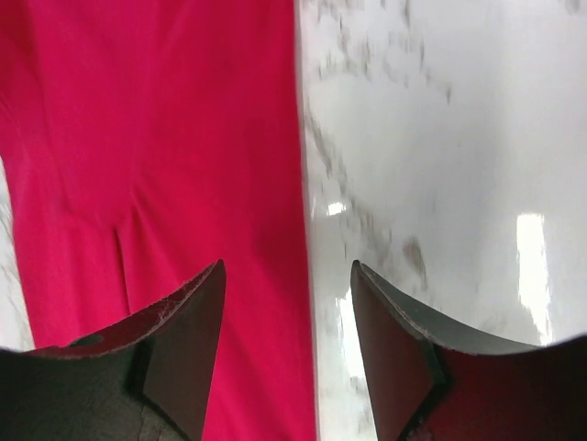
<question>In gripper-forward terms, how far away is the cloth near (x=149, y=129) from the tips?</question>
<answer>Around 7.1 centimeters.</answer>
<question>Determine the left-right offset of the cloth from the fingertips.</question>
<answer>Left by 6.9 centimeters.</answer>
